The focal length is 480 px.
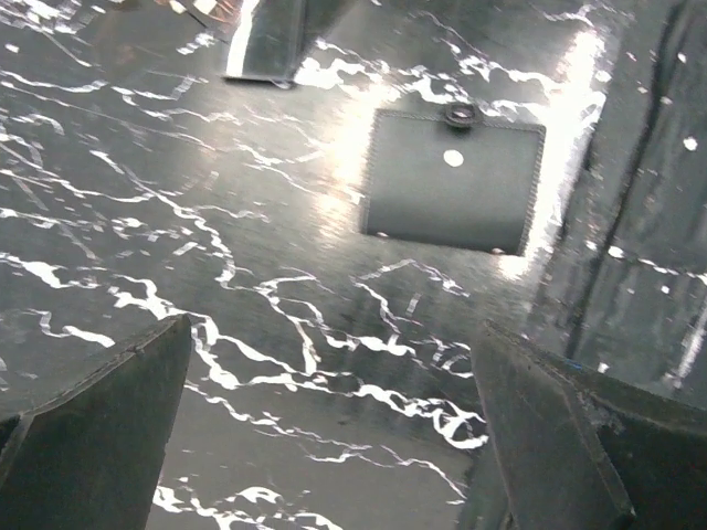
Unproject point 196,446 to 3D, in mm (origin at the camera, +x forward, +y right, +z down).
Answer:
(346, -117, 134)

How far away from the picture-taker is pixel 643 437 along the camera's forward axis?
67 millimetres

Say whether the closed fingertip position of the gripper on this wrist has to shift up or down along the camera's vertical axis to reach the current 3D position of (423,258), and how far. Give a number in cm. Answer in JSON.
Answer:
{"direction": "up", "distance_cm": 2.3}

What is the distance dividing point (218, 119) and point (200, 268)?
10.6 cm

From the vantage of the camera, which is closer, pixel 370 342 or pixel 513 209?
pixel 513 209

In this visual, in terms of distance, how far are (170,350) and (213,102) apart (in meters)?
0.249

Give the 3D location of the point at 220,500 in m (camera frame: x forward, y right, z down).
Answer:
(0.346, -0.099, 0.175)

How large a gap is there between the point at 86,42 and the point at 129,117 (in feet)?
0.213

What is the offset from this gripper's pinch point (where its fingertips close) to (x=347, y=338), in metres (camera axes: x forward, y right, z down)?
(0.180, 0.004, 0.031)

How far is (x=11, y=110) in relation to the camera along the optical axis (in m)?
0.349

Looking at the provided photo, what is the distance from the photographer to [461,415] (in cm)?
32.3

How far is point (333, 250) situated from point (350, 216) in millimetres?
25

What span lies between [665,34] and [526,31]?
0.084 metres

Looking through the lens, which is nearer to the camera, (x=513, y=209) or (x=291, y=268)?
(x=513, y=209)

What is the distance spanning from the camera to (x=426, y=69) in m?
0.314

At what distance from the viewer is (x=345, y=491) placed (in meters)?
0.335

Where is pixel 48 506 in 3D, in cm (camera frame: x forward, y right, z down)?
(7.3, -4.9, 3.9)

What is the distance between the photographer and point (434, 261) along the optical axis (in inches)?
12.59

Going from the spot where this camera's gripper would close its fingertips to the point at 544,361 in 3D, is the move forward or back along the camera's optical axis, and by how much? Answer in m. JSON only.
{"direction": "back", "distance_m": 0.046}

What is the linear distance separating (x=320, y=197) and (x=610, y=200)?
190 mm

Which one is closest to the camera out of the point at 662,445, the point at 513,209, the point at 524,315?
the point at 662,445

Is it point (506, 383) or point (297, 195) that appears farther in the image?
point (297, 195)

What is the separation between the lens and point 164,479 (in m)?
0.350

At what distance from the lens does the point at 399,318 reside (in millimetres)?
324

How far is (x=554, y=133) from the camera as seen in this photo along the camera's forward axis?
307 millimetres

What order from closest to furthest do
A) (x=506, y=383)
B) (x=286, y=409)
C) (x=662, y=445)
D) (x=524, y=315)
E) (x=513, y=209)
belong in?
(x=662, y=445), (x=506, y=383), (x=513, y=209), (x=524, y=315), (x=286, y=409)

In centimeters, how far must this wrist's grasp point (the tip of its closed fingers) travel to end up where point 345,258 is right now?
17.9
